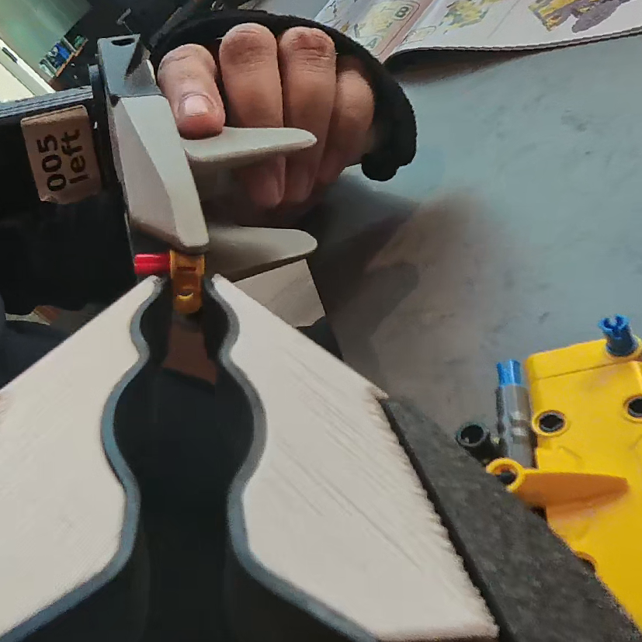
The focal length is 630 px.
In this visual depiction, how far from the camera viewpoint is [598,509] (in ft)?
0.425

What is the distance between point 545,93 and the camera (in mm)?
266

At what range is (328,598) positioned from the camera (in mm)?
68

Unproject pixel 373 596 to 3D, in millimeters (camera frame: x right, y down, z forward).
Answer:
(5, 30, 69)

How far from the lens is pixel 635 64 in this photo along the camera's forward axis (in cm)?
24.6

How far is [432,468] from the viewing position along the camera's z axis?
0.293 ft

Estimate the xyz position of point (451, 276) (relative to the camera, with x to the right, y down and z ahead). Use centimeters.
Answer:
(4.0, -1.4, 23.2)

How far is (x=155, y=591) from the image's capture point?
0.769ft

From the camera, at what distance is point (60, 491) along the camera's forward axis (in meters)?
0.074

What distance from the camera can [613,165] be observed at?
0.718 feet

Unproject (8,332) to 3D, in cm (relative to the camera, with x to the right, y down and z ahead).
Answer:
(-17.8, 0.7, 32.1)

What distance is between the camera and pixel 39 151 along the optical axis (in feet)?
0.824
